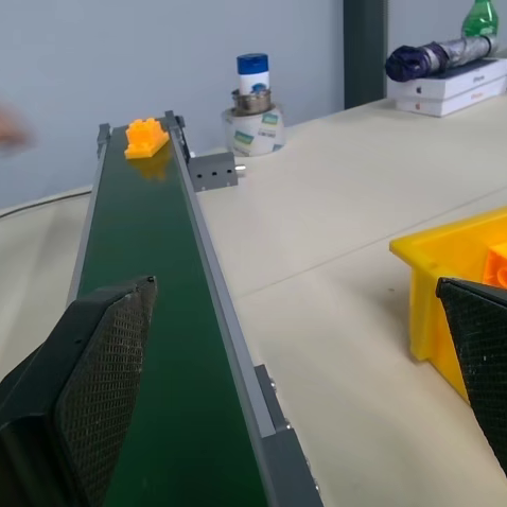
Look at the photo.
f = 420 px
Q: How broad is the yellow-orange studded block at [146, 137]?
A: Approx. 49 mm
